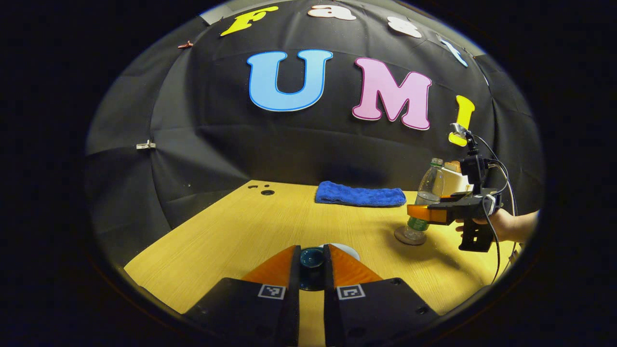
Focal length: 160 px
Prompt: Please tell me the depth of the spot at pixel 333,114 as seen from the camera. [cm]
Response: 51.7 cm.

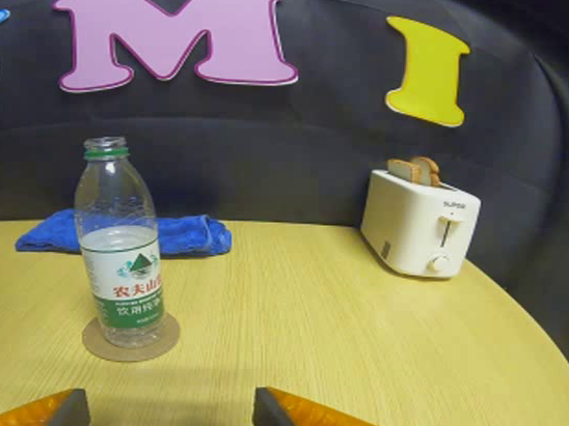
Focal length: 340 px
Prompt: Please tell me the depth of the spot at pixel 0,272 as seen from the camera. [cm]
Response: 32.0 cm.

